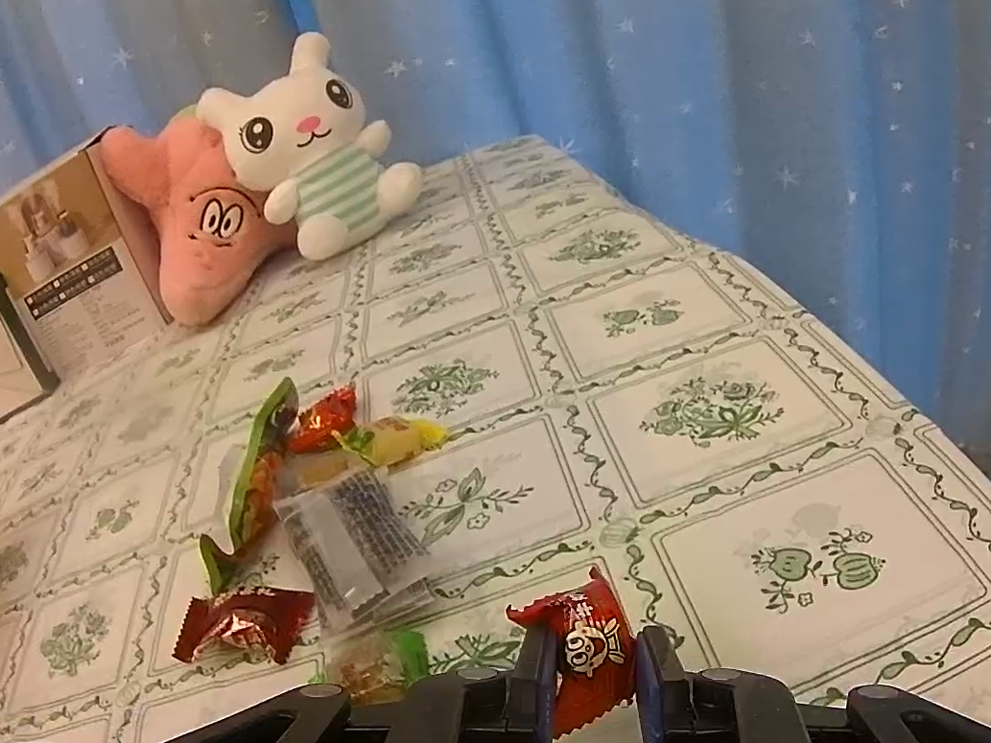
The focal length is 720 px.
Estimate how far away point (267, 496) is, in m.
0.278
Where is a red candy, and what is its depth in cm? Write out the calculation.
Position in the image: (588, 653)
Edges: (558, 594), (604, 714)
Size in pixels = sqrt((604 - 558)**2 + (714 - 594)**2) = 129 px
Real size ~ 2.6 cm
Depth = focal length * real size / size in pixels = 720 * 2.6 / 129 = 14.5 cm
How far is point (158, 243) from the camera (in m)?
0.534
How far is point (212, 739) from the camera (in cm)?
7.4
